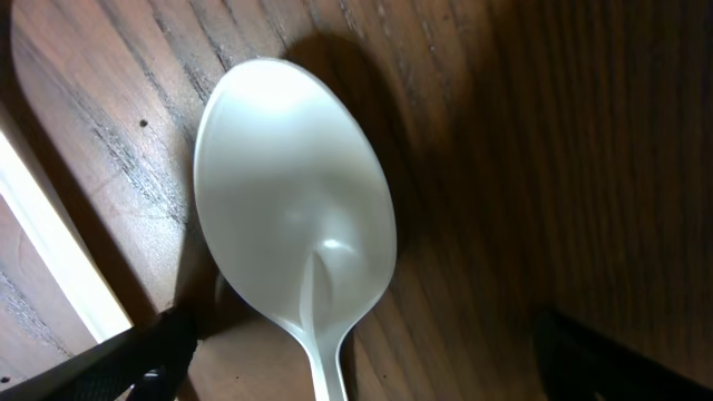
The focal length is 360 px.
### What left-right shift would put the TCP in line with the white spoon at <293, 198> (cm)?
Probably 1.3 cm left.

